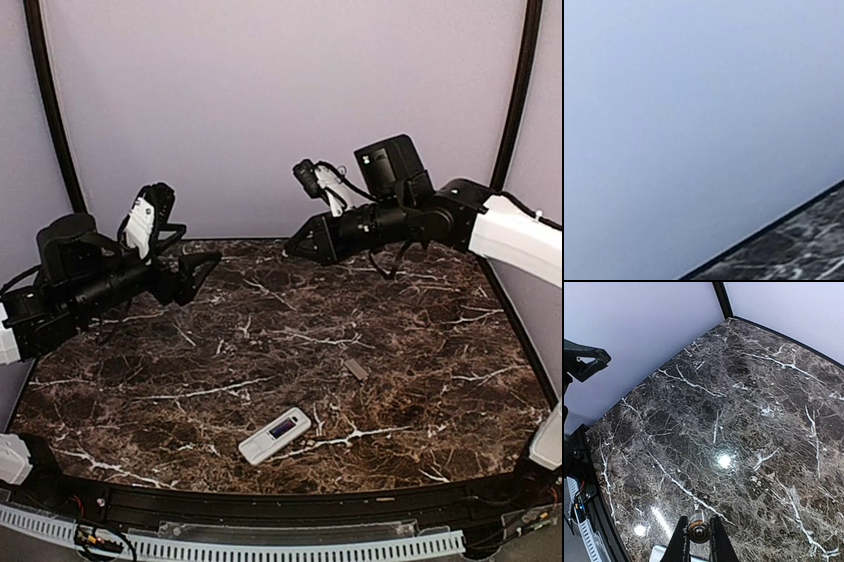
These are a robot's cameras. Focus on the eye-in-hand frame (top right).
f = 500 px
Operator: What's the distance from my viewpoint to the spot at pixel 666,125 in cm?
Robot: 62.9 cm
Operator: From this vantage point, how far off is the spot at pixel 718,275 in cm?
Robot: 64.8 cm
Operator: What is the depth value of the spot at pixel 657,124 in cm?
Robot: 62.3 cm
